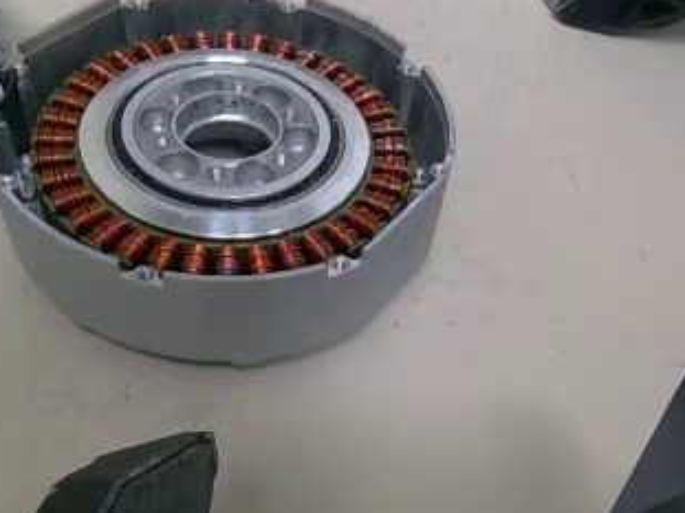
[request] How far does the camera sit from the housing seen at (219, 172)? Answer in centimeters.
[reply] 17.0 cm
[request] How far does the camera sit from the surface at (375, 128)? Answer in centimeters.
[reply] 18.5 cm
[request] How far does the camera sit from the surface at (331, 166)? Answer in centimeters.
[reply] 17.5 cm
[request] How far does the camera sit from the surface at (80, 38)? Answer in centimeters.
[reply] 19.1 cm
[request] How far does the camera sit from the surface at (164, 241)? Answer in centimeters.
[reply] 15.9 cm
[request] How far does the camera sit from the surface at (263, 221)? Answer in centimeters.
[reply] 16.3 cm
